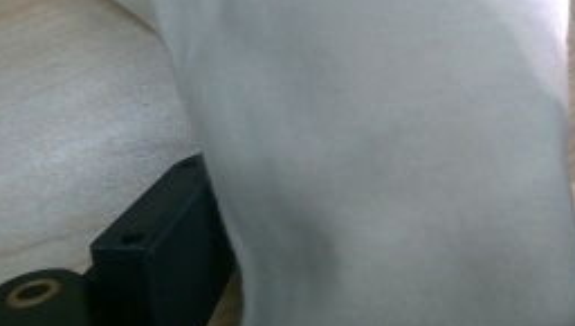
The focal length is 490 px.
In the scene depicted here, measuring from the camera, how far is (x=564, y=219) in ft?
0.20

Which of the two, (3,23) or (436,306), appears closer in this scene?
(436,306)

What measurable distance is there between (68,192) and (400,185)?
0.262 ft

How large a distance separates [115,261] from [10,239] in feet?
0.19

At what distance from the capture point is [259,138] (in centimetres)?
7.3

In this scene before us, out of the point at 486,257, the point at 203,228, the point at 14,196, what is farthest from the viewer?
the point at 14,196

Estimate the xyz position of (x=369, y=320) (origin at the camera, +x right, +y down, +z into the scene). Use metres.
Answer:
(0.011, 0.020, 0.064)

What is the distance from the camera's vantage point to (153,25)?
119mm

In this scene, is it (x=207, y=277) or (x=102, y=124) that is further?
(x=102, y=124)

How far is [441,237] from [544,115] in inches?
0.85

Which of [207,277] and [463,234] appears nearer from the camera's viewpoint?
[463,234]

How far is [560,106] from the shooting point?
6.3 cm

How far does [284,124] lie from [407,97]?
0.02 meters

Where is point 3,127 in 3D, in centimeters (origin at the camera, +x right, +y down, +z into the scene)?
(-6.1, -0.8, 11.7)

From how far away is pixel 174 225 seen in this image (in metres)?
0.07

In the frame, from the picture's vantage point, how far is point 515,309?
0.06 meters

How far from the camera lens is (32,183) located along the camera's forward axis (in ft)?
0.38

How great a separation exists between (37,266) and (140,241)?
2.13 inches

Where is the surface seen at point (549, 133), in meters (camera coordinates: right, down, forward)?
(0.035, -0.004, 0.061)

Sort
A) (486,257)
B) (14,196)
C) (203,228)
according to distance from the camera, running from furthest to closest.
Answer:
(14,196) → (203,228) → (486,257)

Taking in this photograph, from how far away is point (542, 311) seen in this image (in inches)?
2.31

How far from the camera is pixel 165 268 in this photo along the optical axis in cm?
7.0
